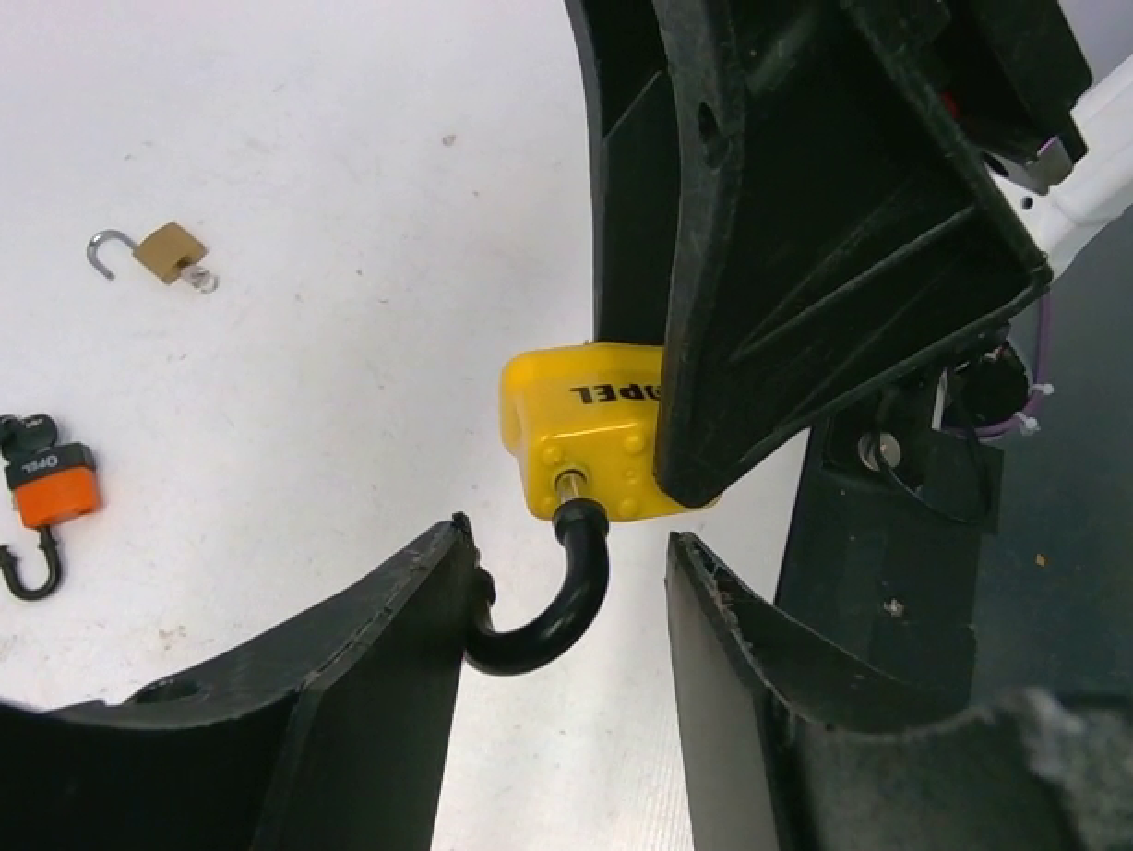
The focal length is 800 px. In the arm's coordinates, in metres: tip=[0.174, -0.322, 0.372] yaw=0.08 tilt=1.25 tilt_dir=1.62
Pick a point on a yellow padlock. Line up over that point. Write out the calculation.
Yellow padlock: at (578, 392)
Spot straight below the gripper: (565, 547)
Gap right in the picture ≈ 0.002 m
Gap up in the picture ≈ 0.035 m
Picture right, in the arm's axes = (cos(yaw), sin(yaw)) = (cos(0.08), sin(0.08)) = (0.997, 0.080)
Picture up, in the arm's axes = (-sin(yaw), cos(yaw)) = (-0.080, 0.997)
Move = gap right × picture right + gap up × picture up = 0.002 × (0.997, 0.080) + 0.035 × (-0.080, 0.997) = (-0.001, 0.035) m
Goal = tip + move = (0.174, -0.322) + (-0.001, 0.035) = (0.173, -0.287) m
Length of the move = √((-0.001)² + 0.035²) = 0.035 m
Already lined up (within 0.02 m)? 0.035 ≥ 0.02, so no
